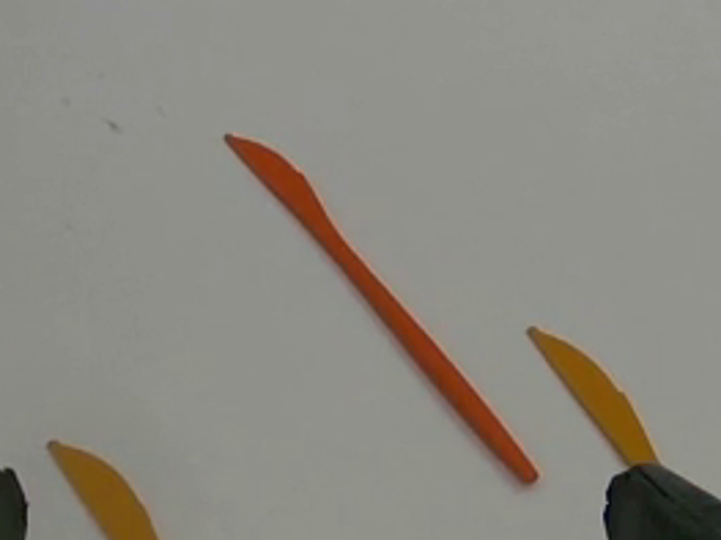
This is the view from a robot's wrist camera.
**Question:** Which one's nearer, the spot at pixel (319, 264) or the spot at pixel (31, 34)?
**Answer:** That would be the spot at pixel (319, 264).

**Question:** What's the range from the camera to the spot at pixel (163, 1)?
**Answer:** Around 19.1 inches.

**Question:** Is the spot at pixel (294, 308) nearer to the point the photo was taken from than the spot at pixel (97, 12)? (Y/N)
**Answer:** Y

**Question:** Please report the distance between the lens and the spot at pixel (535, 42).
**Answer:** Depth: 18.1 inches.

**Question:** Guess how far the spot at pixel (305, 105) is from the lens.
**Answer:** Maybe 17.1 inches.

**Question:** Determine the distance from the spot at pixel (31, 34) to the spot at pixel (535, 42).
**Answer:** About 8.5 inches, straight-line.

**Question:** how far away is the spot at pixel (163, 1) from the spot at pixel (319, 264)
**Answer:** 6.8 inches

